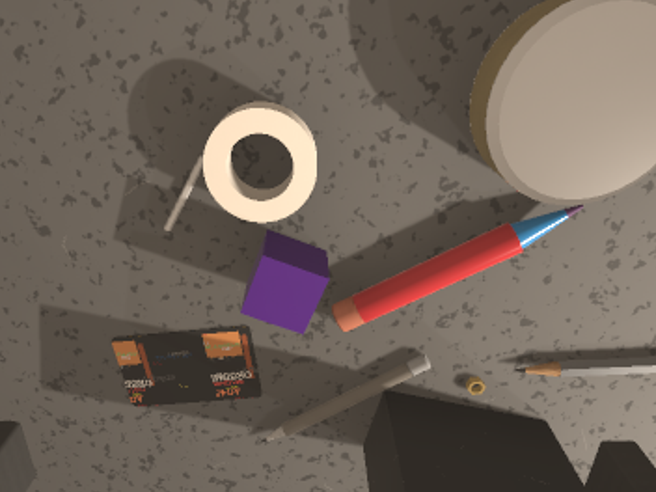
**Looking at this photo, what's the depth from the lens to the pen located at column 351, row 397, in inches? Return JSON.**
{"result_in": 12.6}

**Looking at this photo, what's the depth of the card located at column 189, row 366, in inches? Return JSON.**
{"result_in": 12.4}

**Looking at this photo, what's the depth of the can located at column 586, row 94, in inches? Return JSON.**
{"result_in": 9.1}

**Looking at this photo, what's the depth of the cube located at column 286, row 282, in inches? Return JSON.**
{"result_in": 10.2}

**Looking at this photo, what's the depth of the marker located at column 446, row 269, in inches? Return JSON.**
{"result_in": 11.0}

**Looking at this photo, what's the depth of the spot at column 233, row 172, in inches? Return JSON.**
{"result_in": 10.6}

